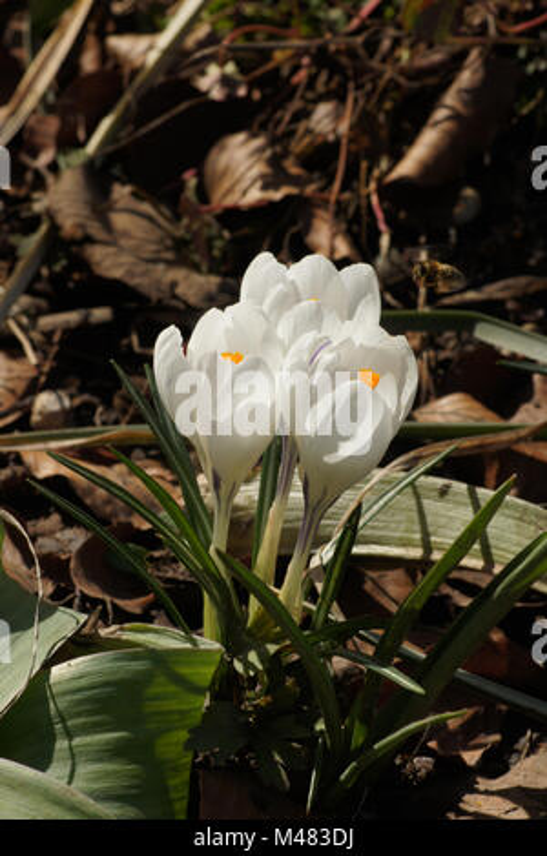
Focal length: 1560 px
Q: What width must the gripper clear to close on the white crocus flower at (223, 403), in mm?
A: Around 28 millimetres.
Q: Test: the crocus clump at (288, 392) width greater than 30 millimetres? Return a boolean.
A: True
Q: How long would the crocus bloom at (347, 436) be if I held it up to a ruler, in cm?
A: Around 7.2 centimetres.
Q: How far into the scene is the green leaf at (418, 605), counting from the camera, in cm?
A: Around 41.1 centimetres.
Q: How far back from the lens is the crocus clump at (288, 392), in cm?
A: Around 38.3 centimetres.
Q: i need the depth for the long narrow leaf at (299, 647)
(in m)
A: Around 0.395 metres.
